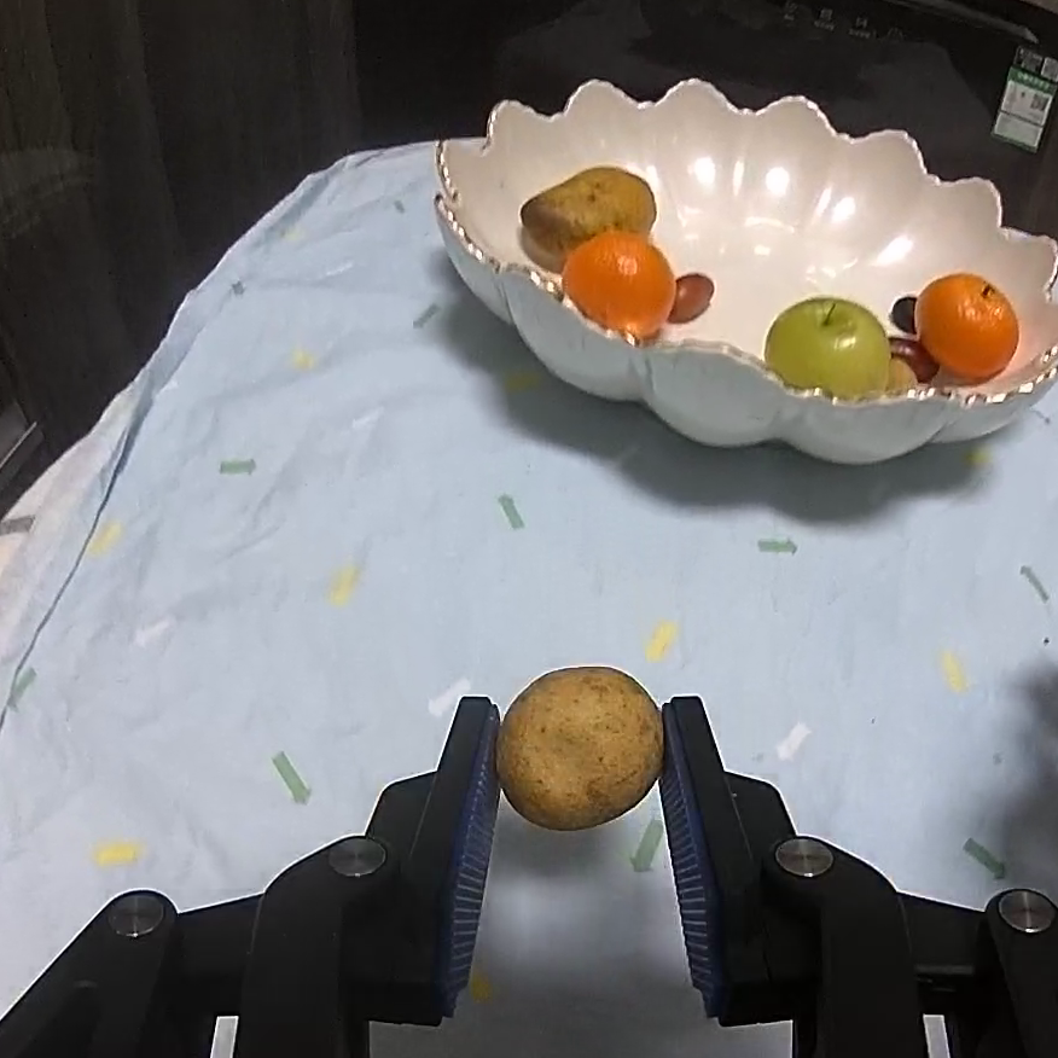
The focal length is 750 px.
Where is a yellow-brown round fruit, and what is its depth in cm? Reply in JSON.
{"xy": [583, 731], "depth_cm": 10.5}
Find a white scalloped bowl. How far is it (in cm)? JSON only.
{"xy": [784, 208], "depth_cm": 37.6}
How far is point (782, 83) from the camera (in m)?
0.495
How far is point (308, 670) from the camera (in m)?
0.201
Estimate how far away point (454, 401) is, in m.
0.279
